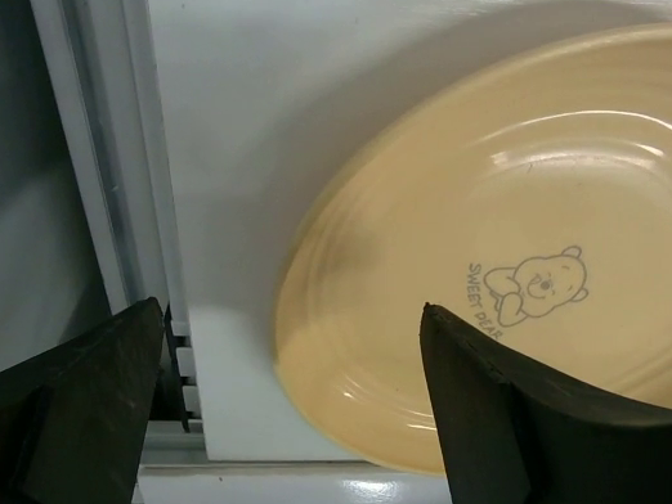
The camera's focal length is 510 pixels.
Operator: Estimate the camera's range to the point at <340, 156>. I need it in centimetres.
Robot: 15.5 cm
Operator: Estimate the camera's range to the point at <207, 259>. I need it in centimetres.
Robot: 17.7 cm
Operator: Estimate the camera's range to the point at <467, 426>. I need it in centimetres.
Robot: 10.7 cm
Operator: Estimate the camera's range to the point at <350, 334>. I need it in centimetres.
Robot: 19.6 cm
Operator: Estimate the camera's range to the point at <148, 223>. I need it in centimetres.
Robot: 21.5 cm
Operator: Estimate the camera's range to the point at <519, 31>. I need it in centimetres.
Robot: 13.5 cm
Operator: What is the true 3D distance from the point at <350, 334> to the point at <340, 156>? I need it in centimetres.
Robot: 7.4 cm
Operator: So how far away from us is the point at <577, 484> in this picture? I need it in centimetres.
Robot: 6.4 cm
